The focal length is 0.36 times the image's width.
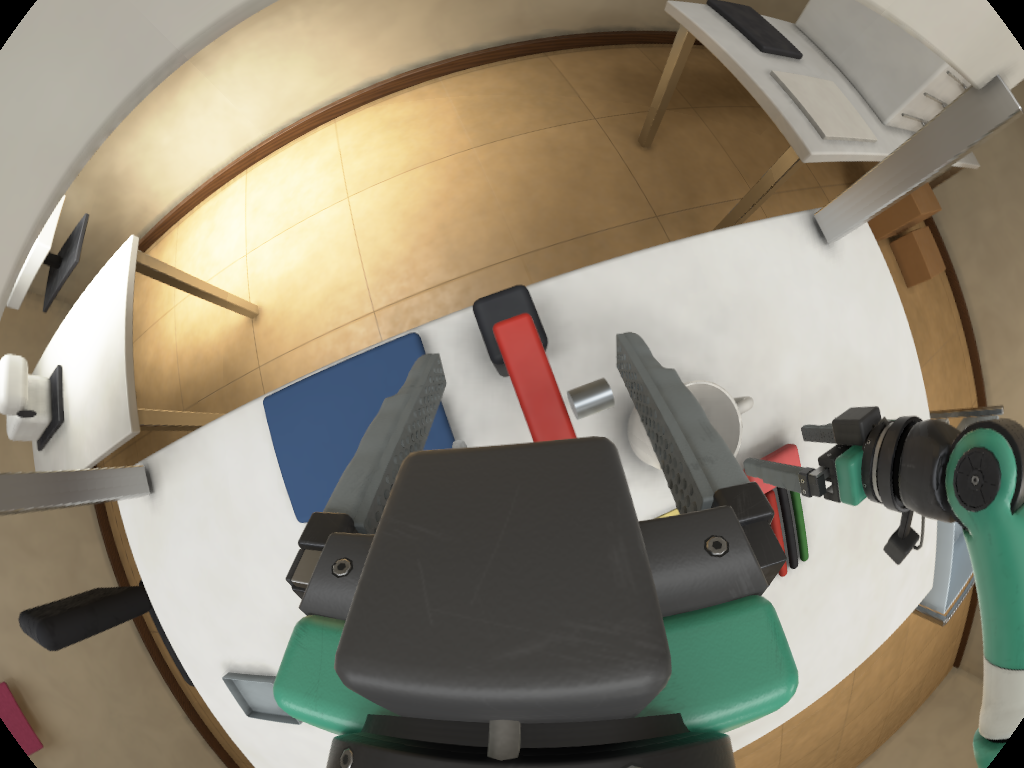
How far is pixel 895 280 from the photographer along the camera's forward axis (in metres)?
1.263

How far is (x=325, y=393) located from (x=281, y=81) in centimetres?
189.7

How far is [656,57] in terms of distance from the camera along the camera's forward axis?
1441 millimetres

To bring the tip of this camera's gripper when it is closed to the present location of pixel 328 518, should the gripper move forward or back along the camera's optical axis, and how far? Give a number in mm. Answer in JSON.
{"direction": "back", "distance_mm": 89}

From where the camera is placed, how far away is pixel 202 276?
4.603 feet

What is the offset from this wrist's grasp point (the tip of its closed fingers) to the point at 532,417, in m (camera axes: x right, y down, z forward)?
(0.006, 0.035, 0.085)

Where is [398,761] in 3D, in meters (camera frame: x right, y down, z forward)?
(-0.012, 0.039, 0.022)

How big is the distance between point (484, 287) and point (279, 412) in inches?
41.13

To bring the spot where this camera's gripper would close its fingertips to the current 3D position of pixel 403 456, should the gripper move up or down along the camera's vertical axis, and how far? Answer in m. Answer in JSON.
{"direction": "down", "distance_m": 0.034}

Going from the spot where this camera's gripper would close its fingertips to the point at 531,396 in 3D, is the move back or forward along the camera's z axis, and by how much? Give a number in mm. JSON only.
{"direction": "forward", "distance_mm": 86}

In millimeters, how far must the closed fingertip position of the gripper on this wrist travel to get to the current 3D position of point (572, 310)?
238

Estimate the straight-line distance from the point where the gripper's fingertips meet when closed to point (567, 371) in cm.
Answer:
22.0

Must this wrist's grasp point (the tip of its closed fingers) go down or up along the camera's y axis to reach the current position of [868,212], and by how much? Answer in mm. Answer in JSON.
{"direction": "up", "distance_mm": 211}

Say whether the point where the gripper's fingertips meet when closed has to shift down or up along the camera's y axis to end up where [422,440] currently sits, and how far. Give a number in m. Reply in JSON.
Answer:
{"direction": "down", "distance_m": 0.032}

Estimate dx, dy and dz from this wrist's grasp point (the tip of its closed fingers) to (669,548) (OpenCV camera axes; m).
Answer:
(0.019, 0.039, -0.114)

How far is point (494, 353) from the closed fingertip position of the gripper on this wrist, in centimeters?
12.6

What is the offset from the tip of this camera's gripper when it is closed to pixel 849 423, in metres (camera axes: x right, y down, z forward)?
(0.251, 0.042, 0.029)

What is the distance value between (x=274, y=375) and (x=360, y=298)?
1.649ft

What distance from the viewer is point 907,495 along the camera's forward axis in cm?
13.0

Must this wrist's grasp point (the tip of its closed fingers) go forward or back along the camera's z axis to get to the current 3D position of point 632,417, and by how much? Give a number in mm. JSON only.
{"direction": "forward", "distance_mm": 191}
